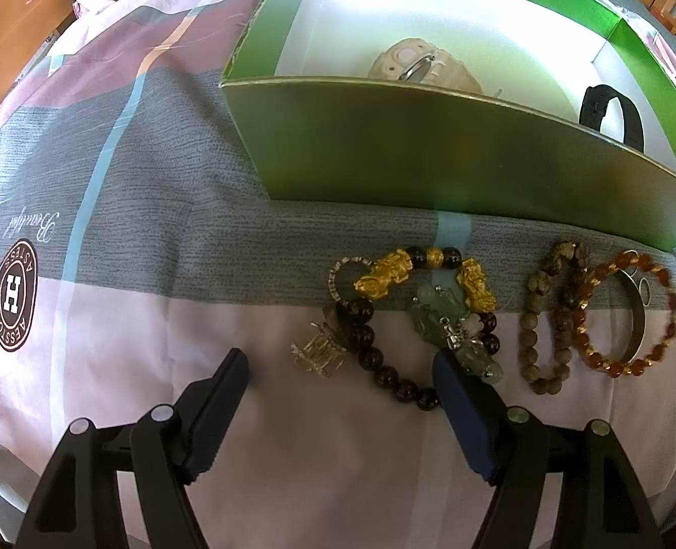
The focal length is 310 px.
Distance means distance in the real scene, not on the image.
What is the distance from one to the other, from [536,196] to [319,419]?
128 millimetres

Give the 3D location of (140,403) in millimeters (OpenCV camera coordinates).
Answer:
(-93, 61, 115)

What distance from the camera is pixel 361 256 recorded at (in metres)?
0.130

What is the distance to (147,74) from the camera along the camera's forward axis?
16.4cm

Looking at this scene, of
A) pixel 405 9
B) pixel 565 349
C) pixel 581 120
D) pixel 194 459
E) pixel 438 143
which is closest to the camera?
pixel 194 459

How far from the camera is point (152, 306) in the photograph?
0.126 metres

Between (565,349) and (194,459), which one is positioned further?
(565,349)

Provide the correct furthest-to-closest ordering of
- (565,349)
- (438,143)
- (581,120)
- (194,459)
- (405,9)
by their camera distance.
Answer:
(405,9) → (581,120) → (565,349) → (438,143) → (194,459)

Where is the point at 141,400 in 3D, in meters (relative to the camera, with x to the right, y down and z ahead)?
(-0.092, 0.059, 0.116)

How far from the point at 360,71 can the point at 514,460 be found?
19.8cm

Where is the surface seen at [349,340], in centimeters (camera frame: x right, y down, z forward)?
(0.5, 2.5, 11.8)

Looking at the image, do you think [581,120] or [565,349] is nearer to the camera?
[565,349]

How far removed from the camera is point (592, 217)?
114mm

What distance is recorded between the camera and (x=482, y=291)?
12.0 cm

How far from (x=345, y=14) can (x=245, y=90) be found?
0.186 m

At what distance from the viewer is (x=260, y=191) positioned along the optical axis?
137 millimetres

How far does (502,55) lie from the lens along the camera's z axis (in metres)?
0.168

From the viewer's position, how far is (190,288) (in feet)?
0.422

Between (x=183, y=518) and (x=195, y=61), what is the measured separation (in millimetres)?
251

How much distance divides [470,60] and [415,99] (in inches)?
6.18

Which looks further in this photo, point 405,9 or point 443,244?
point 405,9

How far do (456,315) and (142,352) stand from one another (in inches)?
5.57

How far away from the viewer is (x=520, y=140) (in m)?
0.078
